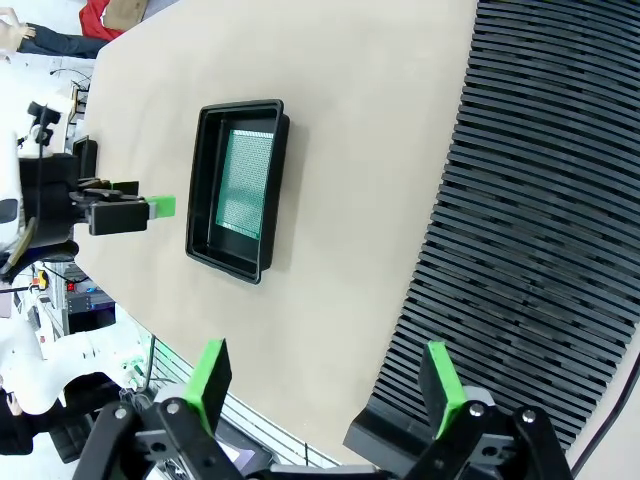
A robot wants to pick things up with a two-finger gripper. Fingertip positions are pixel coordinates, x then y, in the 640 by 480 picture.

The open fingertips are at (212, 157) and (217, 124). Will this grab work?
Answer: No

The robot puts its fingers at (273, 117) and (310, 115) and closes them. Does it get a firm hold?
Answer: No

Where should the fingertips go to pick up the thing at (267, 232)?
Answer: [[259, 214], [295, 223]]

